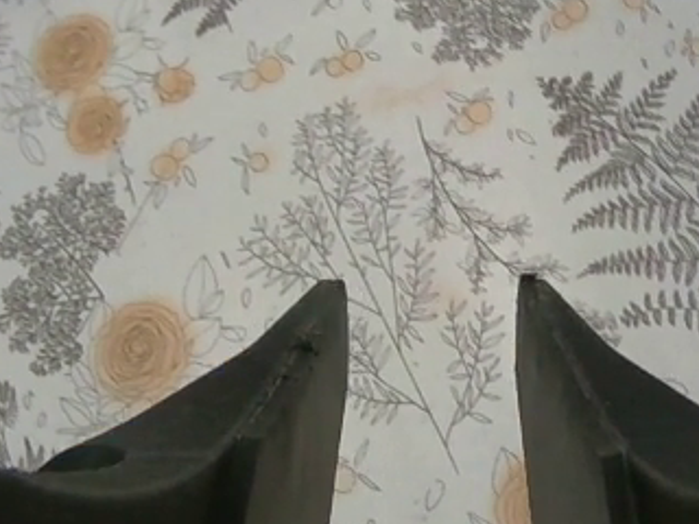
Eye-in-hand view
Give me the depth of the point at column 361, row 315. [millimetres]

The depth is 331mm.

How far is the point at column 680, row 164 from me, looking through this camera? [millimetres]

The depth is 312mm.

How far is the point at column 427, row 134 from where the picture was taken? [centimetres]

It's roughly 34.4cm from the lens.

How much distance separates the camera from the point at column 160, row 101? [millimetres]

Somewhere near 382mm.

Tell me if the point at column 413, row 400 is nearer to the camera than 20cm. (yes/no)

no

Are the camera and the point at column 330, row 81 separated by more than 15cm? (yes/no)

yes

